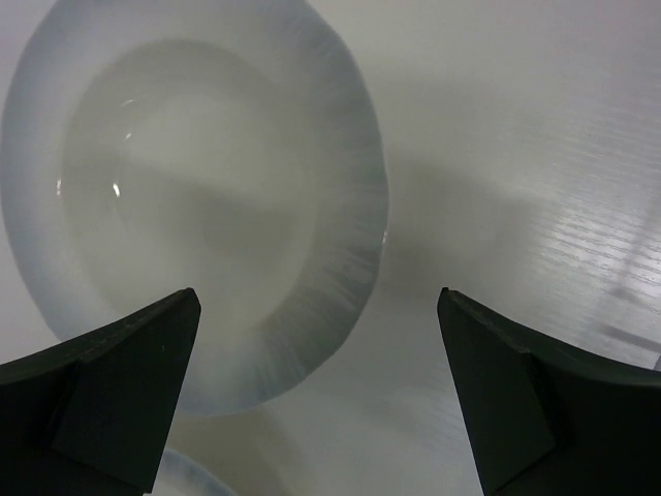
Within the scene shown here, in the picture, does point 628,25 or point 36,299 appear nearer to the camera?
point 628,25

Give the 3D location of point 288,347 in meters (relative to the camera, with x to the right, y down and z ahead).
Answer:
(-0.021, 0.046, 0.187)

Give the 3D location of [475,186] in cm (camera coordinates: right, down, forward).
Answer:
(5.4, -2.4, 15.5)

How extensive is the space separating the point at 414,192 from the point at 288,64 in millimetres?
74

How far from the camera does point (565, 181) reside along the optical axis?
146mm

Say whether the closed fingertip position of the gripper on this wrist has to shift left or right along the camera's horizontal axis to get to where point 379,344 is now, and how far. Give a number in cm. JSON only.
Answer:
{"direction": "right", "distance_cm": 2.6}

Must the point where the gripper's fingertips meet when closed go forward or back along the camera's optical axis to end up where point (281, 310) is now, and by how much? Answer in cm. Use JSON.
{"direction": "forward", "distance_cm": 3.6}

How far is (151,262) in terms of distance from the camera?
20.4cm

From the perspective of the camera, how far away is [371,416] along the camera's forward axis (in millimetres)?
181

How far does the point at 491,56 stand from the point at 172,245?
16.2 centimetres

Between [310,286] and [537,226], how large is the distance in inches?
3.73

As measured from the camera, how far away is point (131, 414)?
0.102 m

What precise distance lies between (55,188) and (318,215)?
0.486ft

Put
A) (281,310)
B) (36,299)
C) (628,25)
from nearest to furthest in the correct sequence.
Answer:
(628,25), (281,310), (36,299)

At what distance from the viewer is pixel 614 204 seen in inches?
5.59

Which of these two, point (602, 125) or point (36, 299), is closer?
point (602, 125)

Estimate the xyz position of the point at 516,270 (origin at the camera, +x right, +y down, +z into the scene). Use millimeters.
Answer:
(70, 8, 154)

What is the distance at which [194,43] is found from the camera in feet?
0.579

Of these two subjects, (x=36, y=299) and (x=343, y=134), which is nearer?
(x=343, y=134)

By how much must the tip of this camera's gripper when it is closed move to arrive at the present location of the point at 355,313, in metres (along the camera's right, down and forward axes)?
(0.016, 0.010, 0.026)

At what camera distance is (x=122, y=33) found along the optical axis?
184 millimetres

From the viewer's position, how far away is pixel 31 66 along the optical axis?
7.92 inches

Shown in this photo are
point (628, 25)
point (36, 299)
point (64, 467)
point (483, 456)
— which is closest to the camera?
point (64, 467)

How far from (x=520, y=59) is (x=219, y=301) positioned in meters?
0.162

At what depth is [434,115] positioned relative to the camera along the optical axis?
0.156 m

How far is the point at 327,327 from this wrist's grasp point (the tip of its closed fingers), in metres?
0.034

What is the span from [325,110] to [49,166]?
0.505 ft
